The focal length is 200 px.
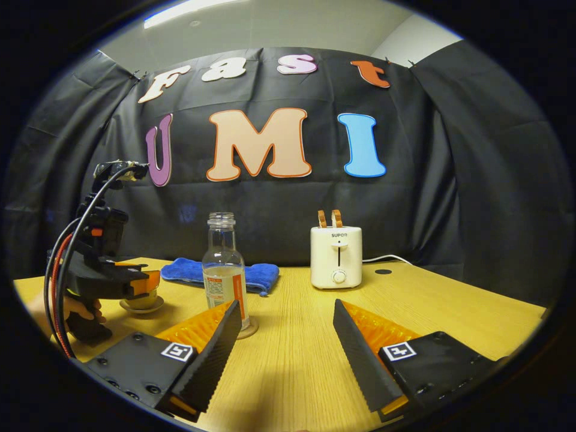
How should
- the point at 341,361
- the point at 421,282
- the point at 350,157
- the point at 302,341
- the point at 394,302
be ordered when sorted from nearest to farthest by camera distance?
1. the point at 341,361
2. the point at 302,341
3. the point at 394,302
4. the point at 421,282
5. the point at 350,157

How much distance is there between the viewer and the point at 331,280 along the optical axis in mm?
451

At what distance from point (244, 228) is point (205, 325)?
62.7 centimetres

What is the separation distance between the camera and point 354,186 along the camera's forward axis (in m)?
0.680

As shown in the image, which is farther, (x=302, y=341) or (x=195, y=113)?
(x=195, y=113)

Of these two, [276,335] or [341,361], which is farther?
[276,335]

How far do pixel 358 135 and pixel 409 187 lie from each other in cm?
31.2

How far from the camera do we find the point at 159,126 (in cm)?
61.7

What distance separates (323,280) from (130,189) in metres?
0.979

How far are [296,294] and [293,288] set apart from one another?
0.052 metres

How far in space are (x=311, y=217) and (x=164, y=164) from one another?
0.667 metres

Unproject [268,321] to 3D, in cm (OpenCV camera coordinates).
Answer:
(-3.6, 21.9, 30.1)

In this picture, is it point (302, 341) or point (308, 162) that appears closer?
point (302, 341)

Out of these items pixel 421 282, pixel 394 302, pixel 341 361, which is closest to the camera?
pixel 341 361

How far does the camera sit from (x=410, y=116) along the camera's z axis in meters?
0.644

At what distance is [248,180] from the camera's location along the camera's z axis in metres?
0.697

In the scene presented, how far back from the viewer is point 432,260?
0.620 m

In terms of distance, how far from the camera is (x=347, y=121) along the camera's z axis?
2.230 feet

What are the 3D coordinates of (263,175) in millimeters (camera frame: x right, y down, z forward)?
(-90, -171, 694)

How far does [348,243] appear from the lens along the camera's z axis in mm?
445

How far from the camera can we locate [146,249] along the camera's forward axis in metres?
0.721

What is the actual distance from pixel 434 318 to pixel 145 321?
0.518 metres

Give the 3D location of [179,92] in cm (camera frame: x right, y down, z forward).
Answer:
(-57.3, -74.4, 69.0)
